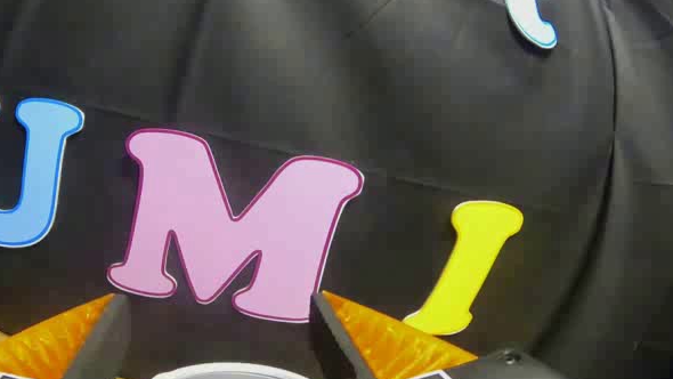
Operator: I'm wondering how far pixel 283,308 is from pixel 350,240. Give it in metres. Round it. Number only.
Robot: 0.16
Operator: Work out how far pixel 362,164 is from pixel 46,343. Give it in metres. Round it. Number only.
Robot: 0.49
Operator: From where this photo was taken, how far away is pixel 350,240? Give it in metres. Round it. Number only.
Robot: 0.56
